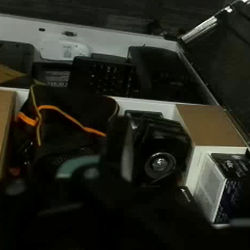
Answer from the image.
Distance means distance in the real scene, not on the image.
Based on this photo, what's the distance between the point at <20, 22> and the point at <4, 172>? around 63.0 centimeters
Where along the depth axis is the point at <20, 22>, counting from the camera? around 118.8 centimeters
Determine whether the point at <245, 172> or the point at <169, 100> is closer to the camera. the point at <245, 172>
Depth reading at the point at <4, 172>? around 69.3 centimeters
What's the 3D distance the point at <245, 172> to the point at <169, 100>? around 32.3 centimeters
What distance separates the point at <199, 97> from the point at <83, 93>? around 35.1 centimeters
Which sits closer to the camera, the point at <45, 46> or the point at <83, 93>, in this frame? the point at <83, 93>
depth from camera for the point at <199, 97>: around 108.3 centimeters
